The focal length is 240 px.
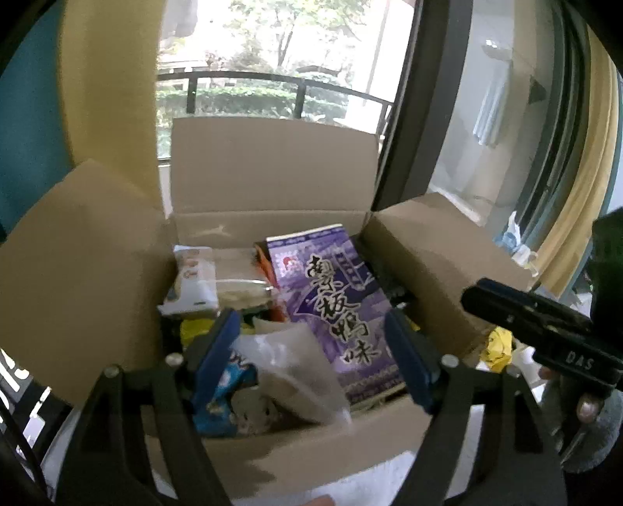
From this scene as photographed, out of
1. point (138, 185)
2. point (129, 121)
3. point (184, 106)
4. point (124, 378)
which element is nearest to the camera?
point (124, 378)

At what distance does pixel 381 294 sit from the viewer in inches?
8.63

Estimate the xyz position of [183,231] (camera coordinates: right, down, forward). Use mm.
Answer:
(-175, -27, 297)

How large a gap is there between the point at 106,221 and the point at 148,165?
0.290 ft

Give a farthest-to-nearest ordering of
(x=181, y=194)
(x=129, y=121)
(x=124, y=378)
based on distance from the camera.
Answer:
(x=181, y=194)
(x=129, y=121)
(x=124, y=378)

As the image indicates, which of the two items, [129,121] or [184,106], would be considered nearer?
[129,121]

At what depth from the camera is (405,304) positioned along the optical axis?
233 mm

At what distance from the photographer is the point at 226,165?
282 millimetres

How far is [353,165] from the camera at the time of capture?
1.002ft

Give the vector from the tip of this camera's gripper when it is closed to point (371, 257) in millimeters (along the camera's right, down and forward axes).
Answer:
(79, -27, 167)

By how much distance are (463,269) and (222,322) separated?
0.23 metres

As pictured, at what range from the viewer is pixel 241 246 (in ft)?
1.11

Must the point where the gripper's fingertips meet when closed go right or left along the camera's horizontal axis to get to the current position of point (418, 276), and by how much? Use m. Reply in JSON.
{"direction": "right", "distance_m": 0.118}

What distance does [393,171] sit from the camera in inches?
13.71

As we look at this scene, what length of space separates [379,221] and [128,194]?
32.4cm

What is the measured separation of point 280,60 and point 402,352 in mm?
1708

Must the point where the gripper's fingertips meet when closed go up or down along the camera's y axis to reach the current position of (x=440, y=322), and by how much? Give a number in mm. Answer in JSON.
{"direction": "down", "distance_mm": 35}

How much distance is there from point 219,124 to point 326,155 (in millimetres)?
147

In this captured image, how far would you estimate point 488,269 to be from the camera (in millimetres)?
207

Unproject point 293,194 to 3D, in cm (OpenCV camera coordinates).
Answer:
(-2.3, -8.0, 32.5)

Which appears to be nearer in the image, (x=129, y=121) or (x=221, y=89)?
(x=129, y=121)

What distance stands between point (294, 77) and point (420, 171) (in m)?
1.43

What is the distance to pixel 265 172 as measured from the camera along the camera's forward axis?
30.2 cm

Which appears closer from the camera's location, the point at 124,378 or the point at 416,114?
the point at 124,378

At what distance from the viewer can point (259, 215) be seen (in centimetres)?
32.6

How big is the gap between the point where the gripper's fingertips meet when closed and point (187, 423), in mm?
91

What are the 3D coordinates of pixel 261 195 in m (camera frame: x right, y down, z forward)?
(-0.066, -0.076, 0.315)
